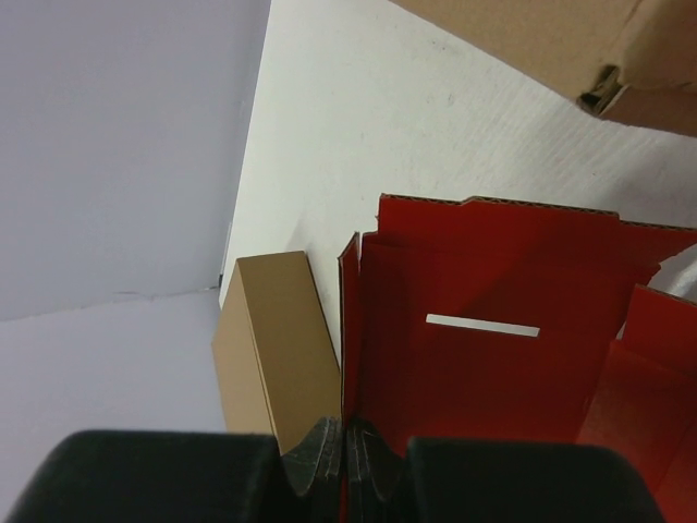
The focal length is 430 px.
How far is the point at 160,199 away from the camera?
57.6cm

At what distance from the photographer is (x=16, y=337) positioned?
2.385 ft

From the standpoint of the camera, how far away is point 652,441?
0.127m

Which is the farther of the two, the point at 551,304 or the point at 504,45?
the point at 551,304

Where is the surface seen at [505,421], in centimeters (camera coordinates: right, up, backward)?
(5.7, -5.7, -15.2)

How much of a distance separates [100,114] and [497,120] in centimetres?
42.3

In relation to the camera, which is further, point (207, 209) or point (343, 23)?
point (207, 209)

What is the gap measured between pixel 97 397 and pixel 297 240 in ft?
1.723

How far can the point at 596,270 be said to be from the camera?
12.9cm

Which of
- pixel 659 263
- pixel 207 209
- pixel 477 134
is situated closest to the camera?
pixel 659 263

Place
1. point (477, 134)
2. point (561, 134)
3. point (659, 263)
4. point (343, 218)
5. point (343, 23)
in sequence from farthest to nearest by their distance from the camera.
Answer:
point (343, 218), point (343, 23), point (477, 134), point (561, 134), point (659, 263)

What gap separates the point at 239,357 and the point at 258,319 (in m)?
0.073

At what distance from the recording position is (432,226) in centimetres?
13.0

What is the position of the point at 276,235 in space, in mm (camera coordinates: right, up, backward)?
(-83, 28, -505)

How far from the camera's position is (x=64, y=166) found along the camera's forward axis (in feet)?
1.567

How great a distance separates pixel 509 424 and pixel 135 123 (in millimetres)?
473

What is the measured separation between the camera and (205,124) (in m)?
0.498

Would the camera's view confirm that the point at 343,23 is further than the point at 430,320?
Yes

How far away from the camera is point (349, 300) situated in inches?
4.83

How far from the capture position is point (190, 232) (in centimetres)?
65.8

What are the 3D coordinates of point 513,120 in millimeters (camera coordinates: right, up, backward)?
(66, 55, -169)

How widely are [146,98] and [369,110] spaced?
288 millimetres

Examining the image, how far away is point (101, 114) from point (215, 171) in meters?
0.154
